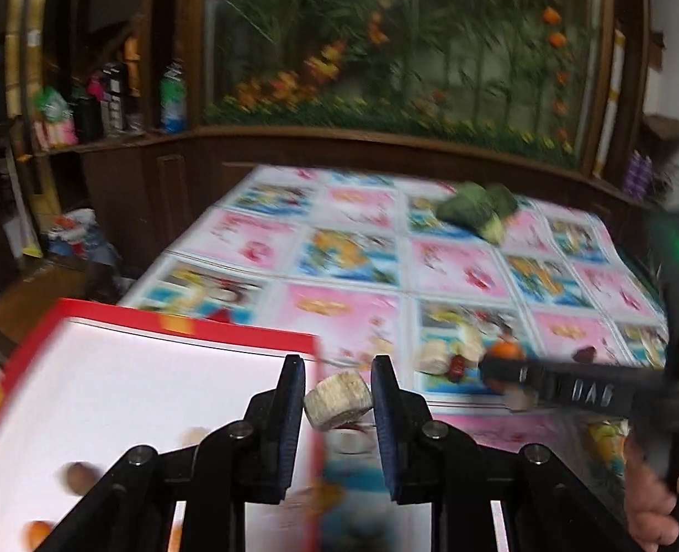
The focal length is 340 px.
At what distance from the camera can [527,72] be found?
3.605 ft

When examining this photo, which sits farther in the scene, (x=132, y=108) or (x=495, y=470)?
(x=132, y=108)

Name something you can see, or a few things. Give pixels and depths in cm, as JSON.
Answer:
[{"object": "beige cut fruit chunk", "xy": [338, 404], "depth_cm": 9.8}, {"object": "red box", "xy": [164, 331], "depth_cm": 26.8}, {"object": "brown round fruit", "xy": [79, 478], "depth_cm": 13.0}]

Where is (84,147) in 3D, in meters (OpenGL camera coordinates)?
(-1.181, 0.596, -1.166)

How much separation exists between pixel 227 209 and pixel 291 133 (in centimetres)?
85.9

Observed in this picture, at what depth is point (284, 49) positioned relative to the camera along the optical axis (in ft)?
3.752

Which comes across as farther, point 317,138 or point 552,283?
point 317,138

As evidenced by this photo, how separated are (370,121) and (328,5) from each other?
527 millimetres

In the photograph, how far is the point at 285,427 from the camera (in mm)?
79

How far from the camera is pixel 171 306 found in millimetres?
318

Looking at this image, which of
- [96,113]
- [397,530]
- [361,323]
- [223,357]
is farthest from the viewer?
[96,113]

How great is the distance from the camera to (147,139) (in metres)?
1.195

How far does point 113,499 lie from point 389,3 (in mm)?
1467

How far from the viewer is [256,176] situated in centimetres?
65.0

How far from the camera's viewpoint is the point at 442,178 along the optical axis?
4.242 feet

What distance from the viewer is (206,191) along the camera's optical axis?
143.5 cm

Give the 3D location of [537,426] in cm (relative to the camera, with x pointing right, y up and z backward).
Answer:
(16.6, -12.6, -23.0)

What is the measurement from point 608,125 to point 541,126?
1.332ft
